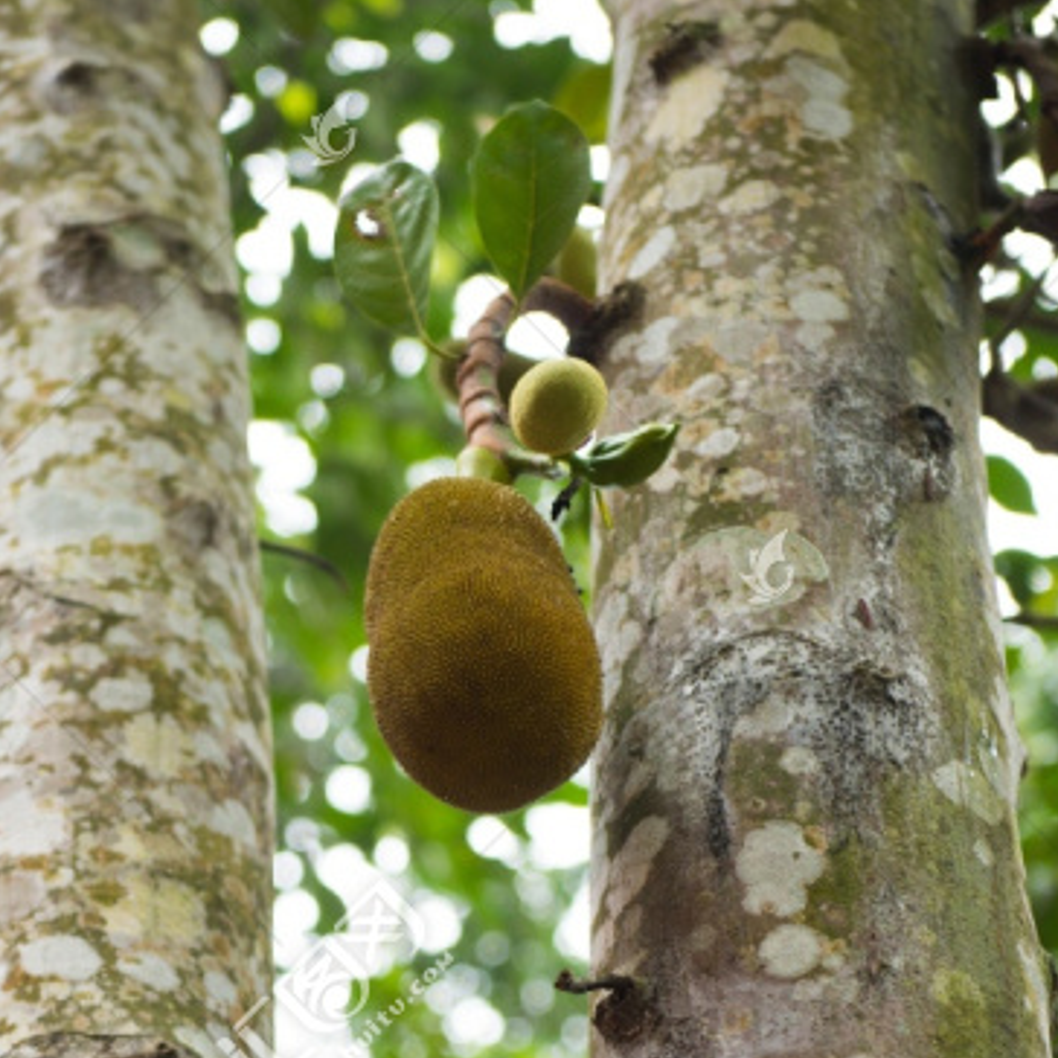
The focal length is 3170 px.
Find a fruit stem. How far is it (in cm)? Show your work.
Position in the image: (486, 382)
Edges: (486, 303), (492, 451)
Apparent size = √((492 − 486)² + (451 − 303)²) = 148 px
Physical size ≈ 10.4 cm
Distance = focal length × physical size ÷ apparent size = 3170 × 10.4 ÷ 148 = 222.8 cm
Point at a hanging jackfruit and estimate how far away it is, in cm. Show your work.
Position in the image: (481, 649)
Edges: (446, 481), (513, 806)
Apparent size = √((513 − 446)² + (806 − 481)²) = 332 px
Physical size ≈ 20.8 cm
Distance = focal length × physical size ÷ apparent size = 3170 × 20.8 ÷ 332 = 198.6 cm
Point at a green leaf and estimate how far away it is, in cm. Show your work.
Position in the image: (530, 190)
Edges: (515, 295), (544, 103)
Apparent size = √((544 − 515)² + (295 − 103)²) = 194 px
Physical size ≈ 13.2 cm
Distance = focal length × physical size ÷ apparent size = 3170 × 13.2 ÷ 194 = 215.7 cm
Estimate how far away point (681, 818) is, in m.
1.857
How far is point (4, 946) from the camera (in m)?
1.998
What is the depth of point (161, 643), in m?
2.170
